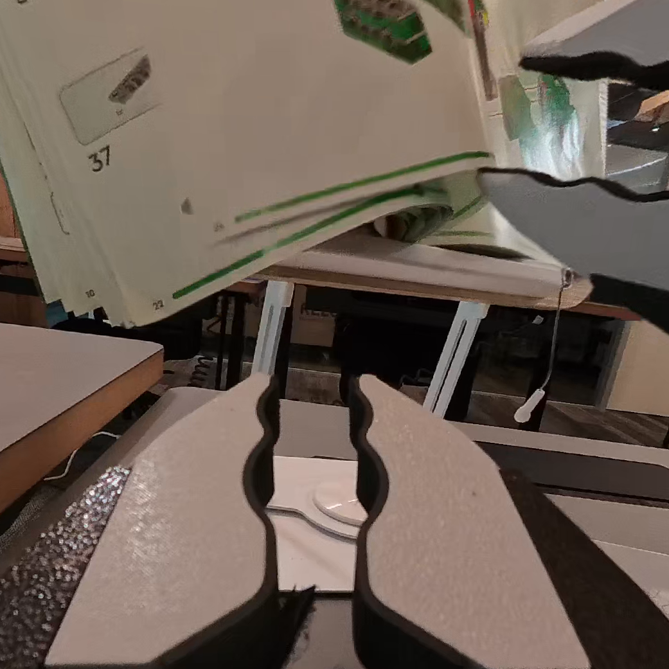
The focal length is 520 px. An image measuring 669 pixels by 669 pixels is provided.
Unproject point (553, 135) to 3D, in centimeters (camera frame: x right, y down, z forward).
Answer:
(13.3, -11.6, 34.9)

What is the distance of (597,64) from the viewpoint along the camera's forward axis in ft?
0.537

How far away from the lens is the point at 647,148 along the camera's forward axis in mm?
3970

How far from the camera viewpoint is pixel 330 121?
19.4cm

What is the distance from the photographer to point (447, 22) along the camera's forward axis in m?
0.213

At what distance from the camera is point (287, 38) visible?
200 millimetres

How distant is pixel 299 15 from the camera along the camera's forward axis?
0.666 ft

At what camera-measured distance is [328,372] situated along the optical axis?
3.896 meters

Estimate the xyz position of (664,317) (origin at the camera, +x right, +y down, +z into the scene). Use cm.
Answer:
(9.0, -0.2, 14.9)

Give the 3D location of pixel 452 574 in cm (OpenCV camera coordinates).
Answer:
(1.7, 3.5, 7.0)

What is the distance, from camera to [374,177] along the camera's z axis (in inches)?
7.52

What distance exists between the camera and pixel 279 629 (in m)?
0.210
